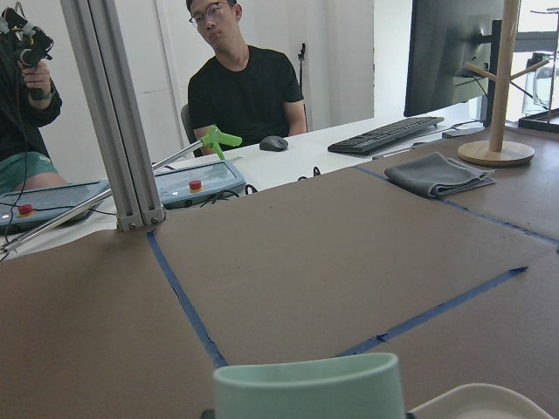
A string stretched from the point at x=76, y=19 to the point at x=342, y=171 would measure 48.4 centimeters.
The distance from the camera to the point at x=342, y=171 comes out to 76.6 centimeters.
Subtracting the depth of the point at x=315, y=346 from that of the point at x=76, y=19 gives 13.6 centimeters.
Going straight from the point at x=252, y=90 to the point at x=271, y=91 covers 7.9 centimeters.
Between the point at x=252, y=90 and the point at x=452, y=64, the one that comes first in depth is the point at x=452, y=64.
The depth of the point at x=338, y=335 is 35.9 centimeters.
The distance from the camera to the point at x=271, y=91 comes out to 171.4 centimeters.
